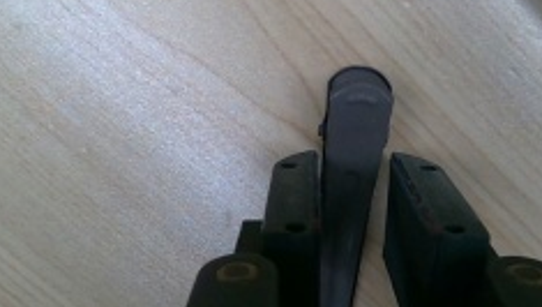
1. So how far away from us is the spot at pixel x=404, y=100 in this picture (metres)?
0.106 m.
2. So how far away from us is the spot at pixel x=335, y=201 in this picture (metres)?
0.091 m.
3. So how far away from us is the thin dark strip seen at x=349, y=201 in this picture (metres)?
0.090 m.
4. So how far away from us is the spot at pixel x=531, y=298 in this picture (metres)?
0.061 m.
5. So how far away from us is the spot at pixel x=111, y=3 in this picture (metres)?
0.110 m.
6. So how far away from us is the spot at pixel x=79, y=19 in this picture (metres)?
0.111 m.
